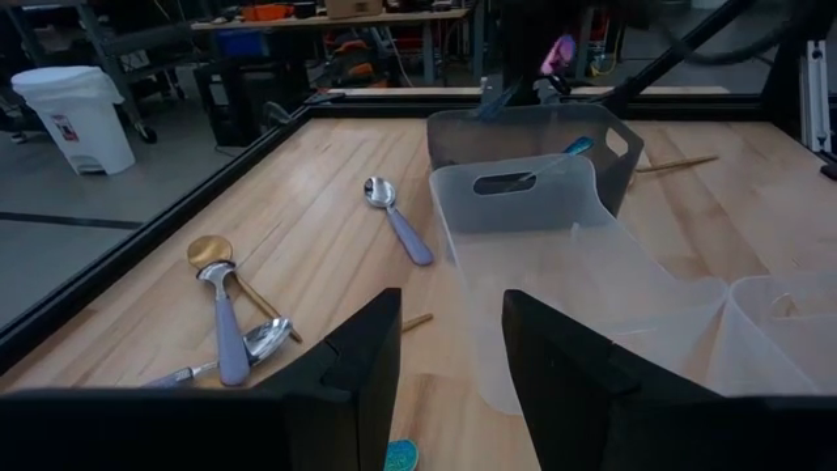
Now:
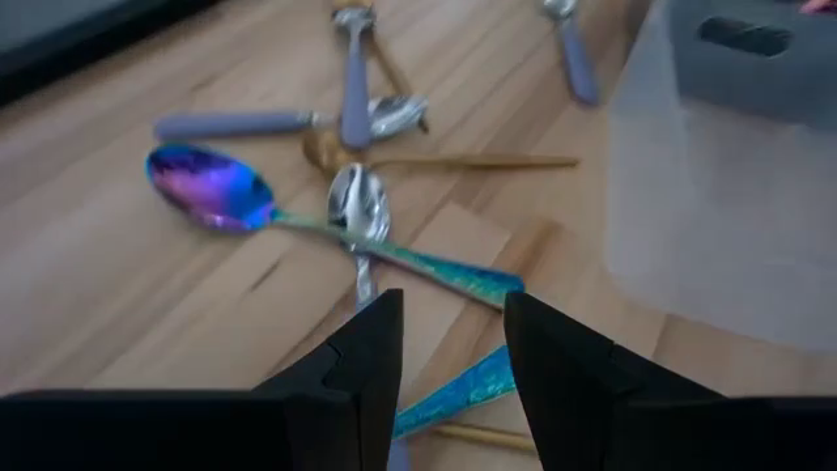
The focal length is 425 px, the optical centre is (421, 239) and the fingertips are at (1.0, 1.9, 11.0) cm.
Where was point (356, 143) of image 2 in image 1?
[235, 381]
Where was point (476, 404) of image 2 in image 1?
out of view
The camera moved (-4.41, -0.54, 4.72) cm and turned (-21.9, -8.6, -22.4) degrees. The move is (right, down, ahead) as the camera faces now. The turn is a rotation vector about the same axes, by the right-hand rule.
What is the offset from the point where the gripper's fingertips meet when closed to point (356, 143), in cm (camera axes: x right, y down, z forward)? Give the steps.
Same point in image 1: (235, 381)
Lens distortion: small
Corrected for the turn = (235, 381) rotated by (21.9, 8.6, 22.4) degrees = (303, 151)
Disparity in x = 303 − 356 = -53 px
Pixels from centre = 303 − 421 = -118 px
Depth = (focal length × move right − pixels from centre × move ahead) / disparity = (425 × (-4.41) − (-118) × 4.72) / (-53) = (-1874.25 − (-556.96)) / (-53) = -1317.29 / (-53) = 24.9 cm
Right of the camera = (x − centre x) × depth / focal length = (356 − 421) × 24.9 / 425 = -3.8 cm
Down from the camera = (y − centre y) × depth / focal length = (143 − 239) × 24.9 / 425 = -5.6 cm
From the fingertips = (right, down, depth) − fingertips = (-3.8, -5.6, 24.9) − (1.0, 1.9, 11.0) = (-4.8, -7.5, 13.9) cm
Would closing now pinch that exact spot? no
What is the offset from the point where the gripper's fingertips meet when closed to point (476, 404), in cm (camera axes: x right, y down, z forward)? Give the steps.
Same point in image 1: out of view, so can't triangulate
Estimated depth ≈ 18.9 cm
Right of the camera = (x − centre x) × depth / focal length = (476 − 421) × 18.9 / 425 = 2.4 cm
Down from the camera = (y − centre y) × depth / focal length = (404 − 239) × 18.9 / 425 = 7.3 cm
From the fingertips = (right, down, depth) − fingertips = (2.4, 7.3, 18.9) − (1.0, 1.9, 11.0) = (1.4, 5.4, 7.9) cm
Would closing now pinch that exact spot? no
